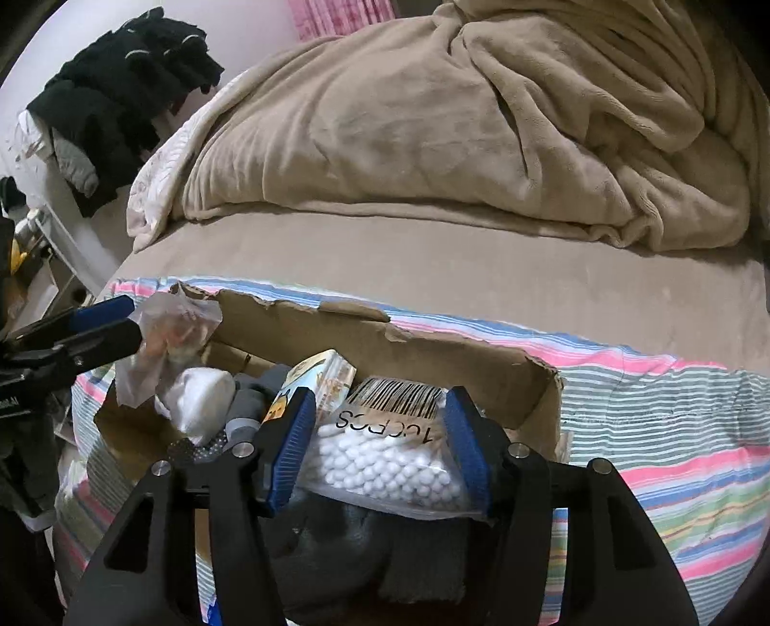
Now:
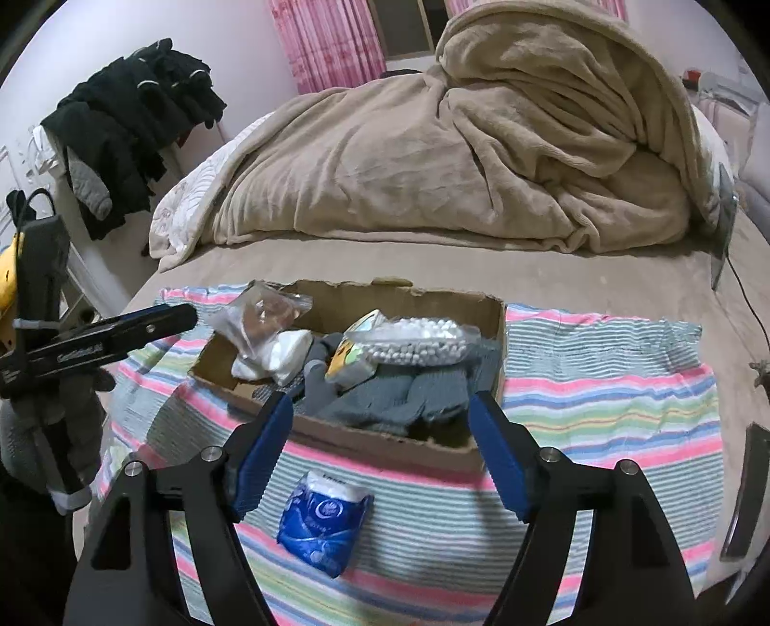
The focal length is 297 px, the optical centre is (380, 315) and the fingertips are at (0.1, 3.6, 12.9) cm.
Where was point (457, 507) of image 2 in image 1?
out of view
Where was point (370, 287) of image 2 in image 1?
[318, 314]
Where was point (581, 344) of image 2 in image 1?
[645, 407]
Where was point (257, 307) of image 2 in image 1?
[156, 327]
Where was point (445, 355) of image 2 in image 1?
[428, 503]
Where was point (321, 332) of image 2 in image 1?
[266, 359]
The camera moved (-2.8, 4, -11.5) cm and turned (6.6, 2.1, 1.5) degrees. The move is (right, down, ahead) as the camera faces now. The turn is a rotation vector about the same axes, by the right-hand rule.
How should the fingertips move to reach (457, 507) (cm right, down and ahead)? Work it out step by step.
Same point in image 1: out of view, so can't triangulate
Depth ≈ 17.3 cm
Right of the camera ≈ 5.5 cm
Down from the camera ≈ 13.6 cm
Offset = (right, down, depth) - fingertips = (5.5, 13.6, 17.3) - (0.1, 3.6, 12.9) = (5.4, 10.0, 4.4) cm
Between the fingers? no
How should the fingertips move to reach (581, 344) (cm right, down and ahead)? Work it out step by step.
Same point in image 1: (645, 407)
Lens distortion: too large to triangulate
Depth ≈ 24.1 cm
Right of the camera ≈ 19.6 cm
Down from the camera ≈ 2.8 cm
Offset = (right, down, depth) - fingertips = (19.6, 2.8, 24.1) - (0.1, 3.6, 12.9) = (19.5, -0.8, 11.2) cm
Between the fingers? no
